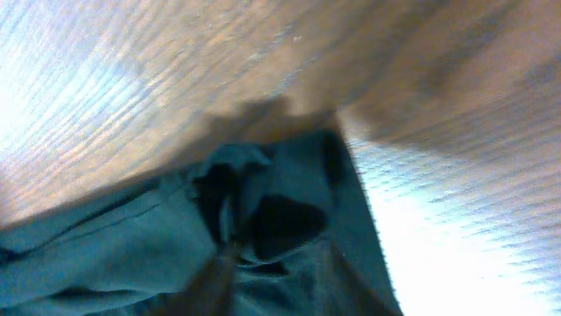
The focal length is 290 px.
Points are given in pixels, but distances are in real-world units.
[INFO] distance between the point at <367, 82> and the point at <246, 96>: 0.06 m
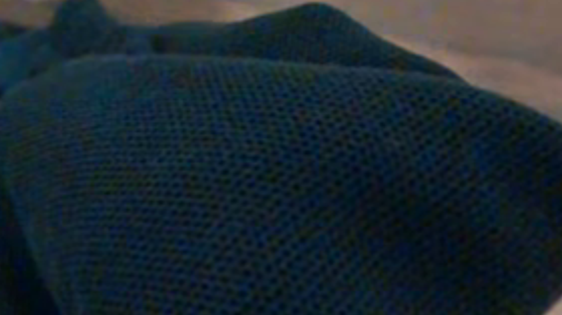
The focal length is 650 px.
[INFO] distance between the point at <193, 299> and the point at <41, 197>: 0.03 m
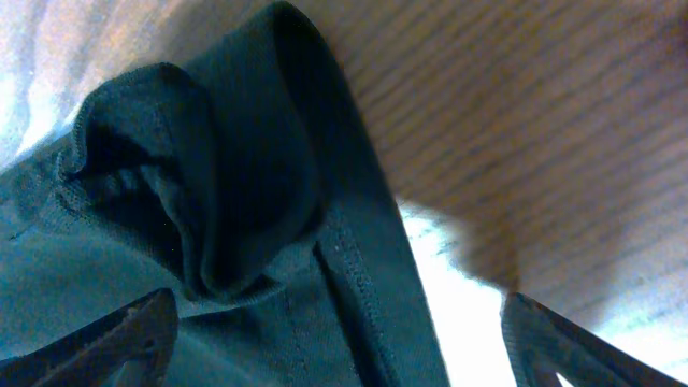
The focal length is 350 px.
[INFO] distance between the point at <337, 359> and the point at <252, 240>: 0.05 m
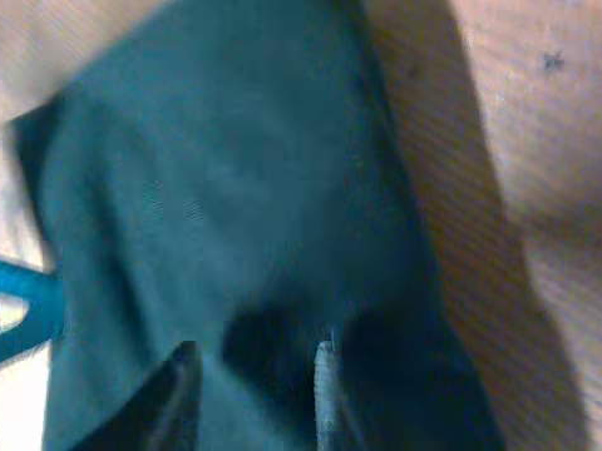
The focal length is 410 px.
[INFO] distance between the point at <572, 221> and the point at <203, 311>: 0.12 m
